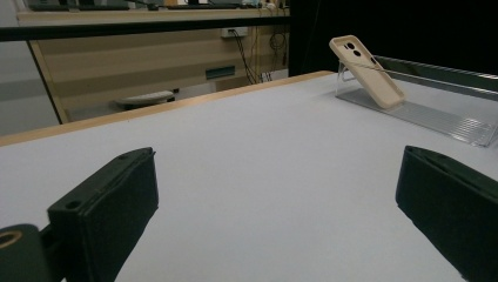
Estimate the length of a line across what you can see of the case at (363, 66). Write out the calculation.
True span ≈ 17.2 cm
Edge pixels: (338, 37), (396, 104)
Apparent span = √((396 - 338)² + (104 - 37)²) = 89 px
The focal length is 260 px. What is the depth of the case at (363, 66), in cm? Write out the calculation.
Distance from the camera = focal length · true span / apparent span = 260 · 17.2 / 89 = 50.2 cm
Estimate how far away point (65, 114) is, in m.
1.255
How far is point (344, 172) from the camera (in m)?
0.290
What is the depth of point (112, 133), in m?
0.377
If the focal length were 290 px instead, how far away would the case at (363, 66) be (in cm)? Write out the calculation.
Distance from the camera = focal length · true span / apparent span = 290 · 17.2 / 89 = 56.0 cm
